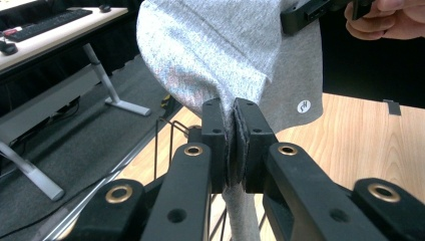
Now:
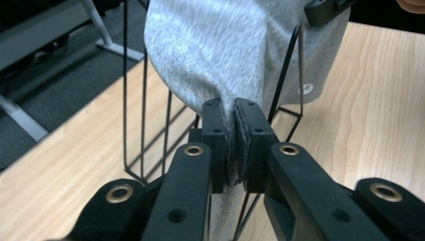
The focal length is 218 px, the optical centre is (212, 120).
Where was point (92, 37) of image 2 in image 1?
[101, 95]
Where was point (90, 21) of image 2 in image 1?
[100, 83]
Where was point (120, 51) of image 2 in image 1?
[127, 107]
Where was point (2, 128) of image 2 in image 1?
[18, 188]
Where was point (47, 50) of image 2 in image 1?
[62, 111]
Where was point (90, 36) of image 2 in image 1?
[99, 95]
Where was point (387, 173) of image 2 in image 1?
hidden
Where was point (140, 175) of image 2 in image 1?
hidden
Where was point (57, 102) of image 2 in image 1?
[70, 159]
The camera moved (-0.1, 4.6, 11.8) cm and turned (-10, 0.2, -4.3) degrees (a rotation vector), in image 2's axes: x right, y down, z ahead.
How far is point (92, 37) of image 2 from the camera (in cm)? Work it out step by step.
In image 1: (101, 95)
Lens distortion: small
Corrected for the turn = (101, 95) rotated by (10, -0.2, 4.3) degrees = (99, 46)
Disparity in y = 46 - 37 = 9 px, too small to triangulate
Depth by eye ~ 182.9 cm
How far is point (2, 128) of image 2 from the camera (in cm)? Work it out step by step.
In image 1: (18, 188)
Lens distortion: small
Corrected for the turn = (18, 188) rotated by (10, -0.2, 4.3) degrees = (20, 134)
Disparity in x = 20 - 2 = 18 px
Pixels from centre = 20 - 212 = -192 px
Depth = (focal length * move right - pixels from centre * move ahead) / disparity = (218 * (-0.1) - (-192) * 11.8) / 18 = (-21.8 - (-2265.6)) / 18 = 2243.8 / 18 = 124.7 cm
